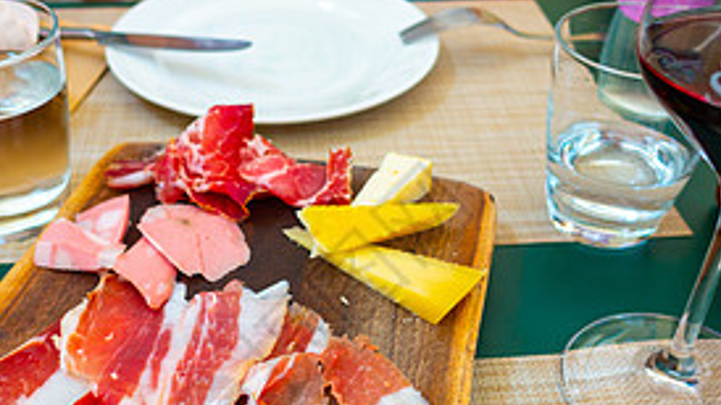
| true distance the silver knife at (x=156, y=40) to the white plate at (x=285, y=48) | 3.5in. |
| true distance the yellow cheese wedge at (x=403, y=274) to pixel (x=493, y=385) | 2.7in. |
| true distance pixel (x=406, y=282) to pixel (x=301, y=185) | 3.8in. |
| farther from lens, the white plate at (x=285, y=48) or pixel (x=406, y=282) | The white plate at (x=285, y=48). |
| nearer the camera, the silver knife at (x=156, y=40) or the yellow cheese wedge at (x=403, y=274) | The yellow cheese wedge. |
